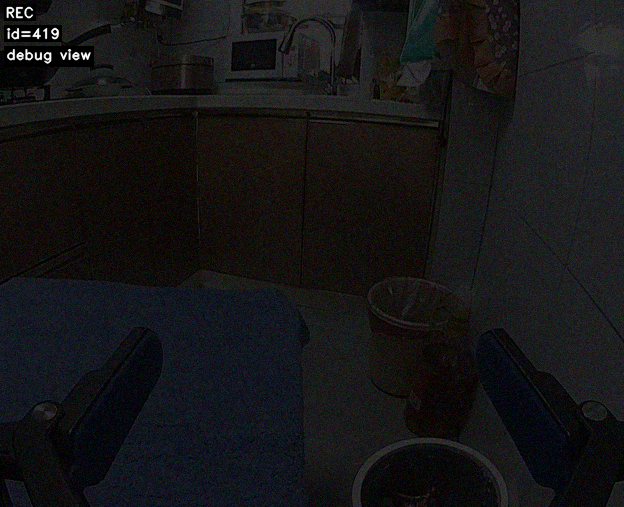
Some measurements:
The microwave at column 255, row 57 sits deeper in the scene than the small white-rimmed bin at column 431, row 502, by 112.8 cm.
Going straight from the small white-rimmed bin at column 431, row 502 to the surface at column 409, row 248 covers 89.0 cm.
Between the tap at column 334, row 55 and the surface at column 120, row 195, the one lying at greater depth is the tap at column 334, row 55.
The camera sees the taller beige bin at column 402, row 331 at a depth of 91.2 cm.
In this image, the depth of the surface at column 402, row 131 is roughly 115.0 cm.
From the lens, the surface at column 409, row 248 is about 129.8 cm away.
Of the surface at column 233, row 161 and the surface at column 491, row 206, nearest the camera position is the surface at column 491, row 206.
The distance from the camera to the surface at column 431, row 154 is 115.5 cm.
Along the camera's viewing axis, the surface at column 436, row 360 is 84.1 cm out.
